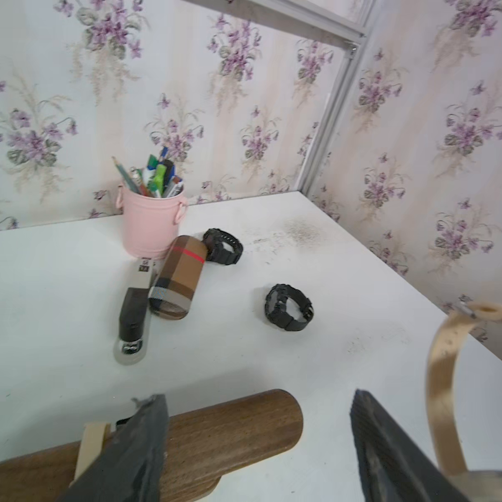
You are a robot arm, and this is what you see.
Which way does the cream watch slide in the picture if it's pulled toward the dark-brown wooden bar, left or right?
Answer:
Left
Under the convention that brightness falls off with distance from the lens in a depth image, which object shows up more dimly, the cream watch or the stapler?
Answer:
The stapler
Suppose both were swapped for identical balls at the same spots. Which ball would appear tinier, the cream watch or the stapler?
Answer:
The stapler
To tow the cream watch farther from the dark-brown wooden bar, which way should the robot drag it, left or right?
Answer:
Right
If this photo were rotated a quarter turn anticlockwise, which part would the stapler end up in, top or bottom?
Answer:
Bottom
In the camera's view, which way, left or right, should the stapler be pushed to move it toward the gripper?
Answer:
Right
